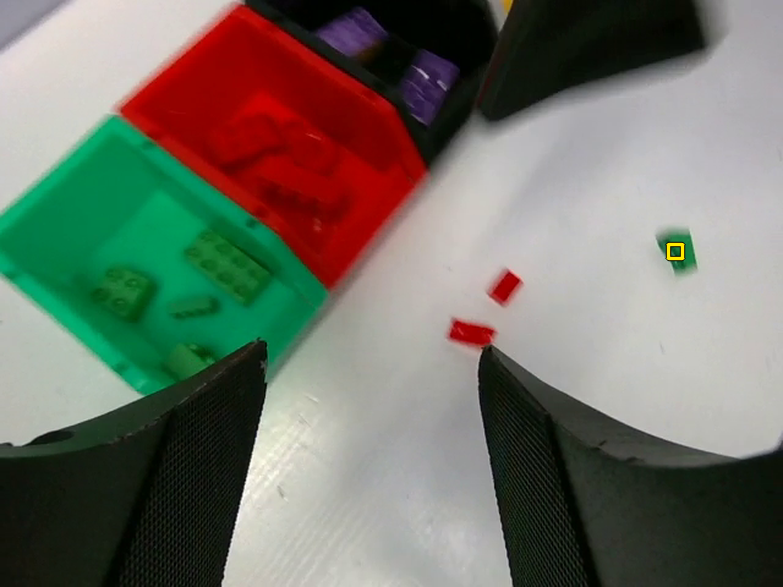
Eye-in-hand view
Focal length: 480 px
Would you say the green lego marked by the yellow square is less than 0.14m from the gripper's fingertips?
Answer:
nope
